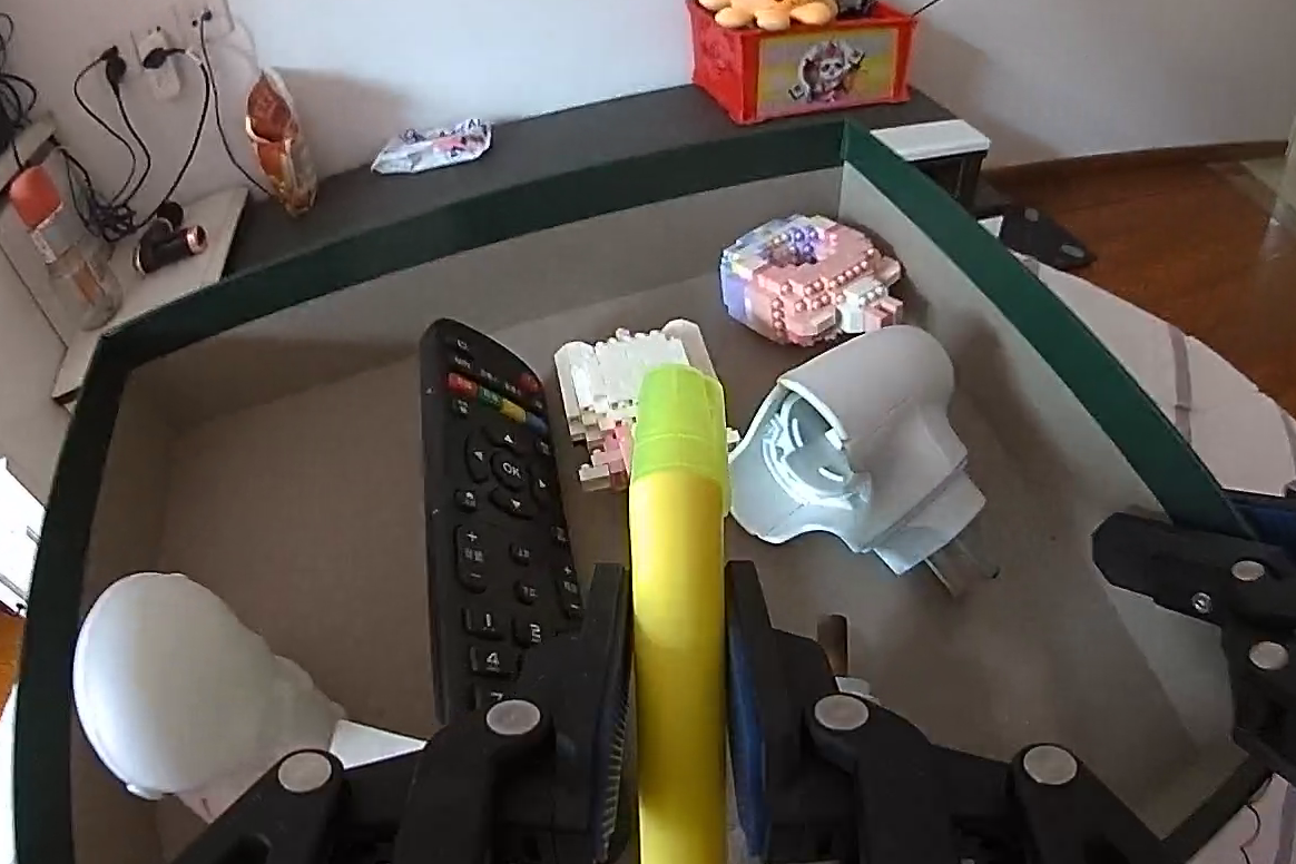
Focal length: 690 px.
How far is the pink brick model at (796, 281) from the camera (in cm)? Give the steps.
Real span: about 6.0 cm
Endpoints: (721, 287), (901, 273)
Apparent span = sqrt((901 - 721)^2 + (287 - 273)^2) = 181 px
Distance = focal length * real span / apparent span = 690 * 6.0 / 181 = 22.9 cm
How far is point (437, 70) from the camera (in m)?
0.97
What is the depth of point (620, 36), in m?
1.04
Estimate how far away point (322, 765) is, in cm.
6.2
